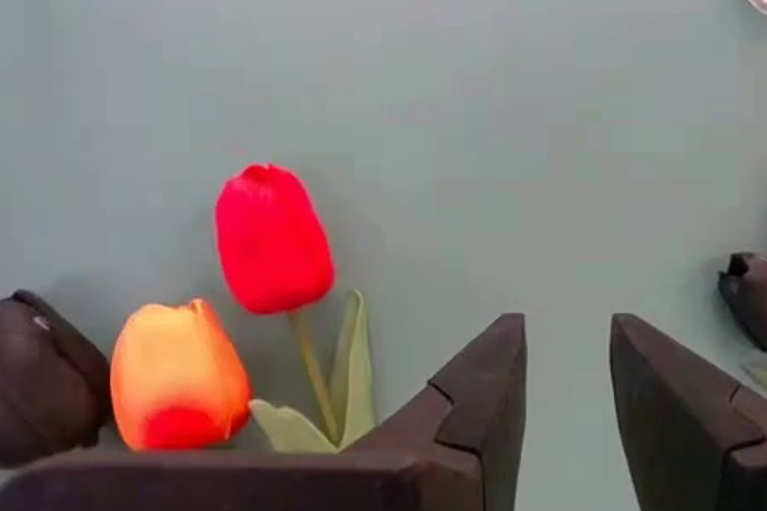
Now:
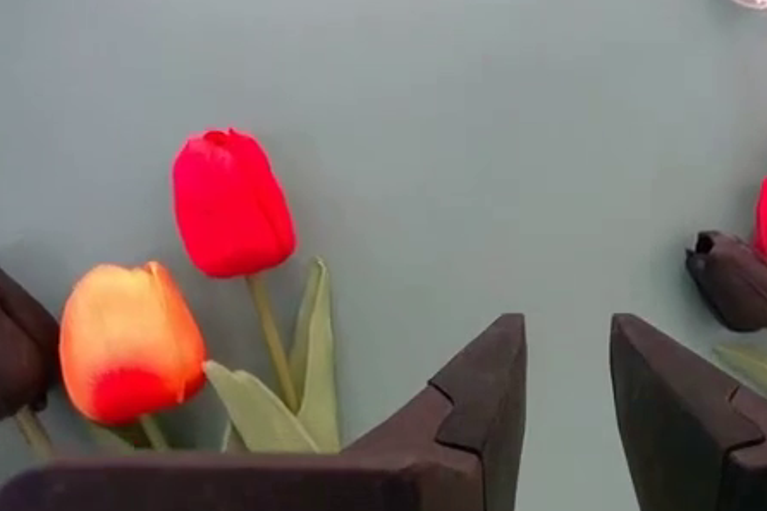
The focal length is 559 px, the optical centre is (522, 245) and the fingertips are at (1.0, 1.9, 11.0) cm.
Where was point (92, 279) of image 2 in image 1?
[139, 319]
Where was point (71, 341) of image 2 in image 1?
[121, 381]
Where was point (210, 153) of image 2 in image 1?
[252, 191]
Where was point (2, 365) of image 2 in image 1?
[56, 406]
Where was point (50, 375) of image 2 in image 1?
[103, 415]
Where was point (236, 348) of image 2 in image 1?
[279, 384]
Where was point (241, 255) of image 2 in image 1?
[282, 291]
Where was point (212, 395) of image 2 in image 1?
[258, 431]
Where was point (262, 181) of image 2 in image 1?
[302, 216]
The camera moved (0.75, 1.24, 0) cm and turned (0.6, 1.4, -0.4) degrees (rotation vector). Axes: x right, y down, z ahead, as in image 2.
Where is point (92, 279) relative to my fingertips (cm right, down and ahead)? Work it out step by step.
In image 1: (139, 319)
Lens distortion: small
With the camera's turn undone = (139, 319) rotated by (-0.6, -1.4, 0.4) degrees = (117, 324)
Disparity in y = 324 − 279 = 45 px
Pixels from centre = 324 − 245 = 79 px
Depth = (focal length × move down − pixels from centre × move ahead) / disparity = (559 × 1.24 − 79 × 0) / 45 = (693.16 − 0) / 45 = 693.16 / 45 = 15.4 cm
Right of the camera ≈ -12.0 cm
Down from the camera ≈ 1.0 cm
From the fingertips = (right, down, depth) − fingertips = (-12.0, 1.0, 15.4) − (1.0, 1.9, 11.0) = (-13.0, -0.9, 4.4) cm
Between the fingers? no
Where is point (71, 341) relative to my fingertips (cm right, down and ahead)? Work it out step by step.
In image 1: (121, 381)
Lens distortion: small
With the camera's turn undone = (121, 381) rotated by (-0.6, -1.4, 0.4) degrees = (98, 387)
Disparity in y = 387 − 341 = 46 px
Pixels from centre = 387 − 245 = 142 px
Depth = (focal length × move down − pixels from centre × move ahead) / disparity = (559 × 1.24 − 142 × 0) / 46 = (693.16 − 0) / 46 = 693.16 / 46 = 15.1 cm
Right of the camera ≈ -12.4 cm
Down from the camera ≈ 2.6 cm
From the fingertips = (right, down, depth) − fingertips = (-12.4, 2.6, 15.1) − (1.0, 1.9, 11.0) = (-13.4, 0.7, 4.1) cm
Between the fingers? no
